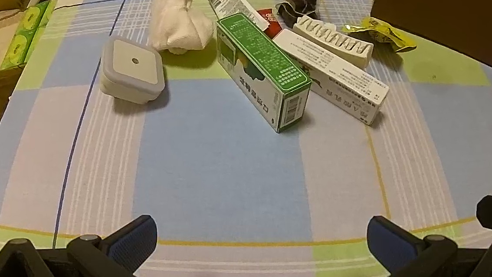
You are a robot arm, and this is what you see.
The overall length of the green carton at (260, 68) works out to 123 millimetres.
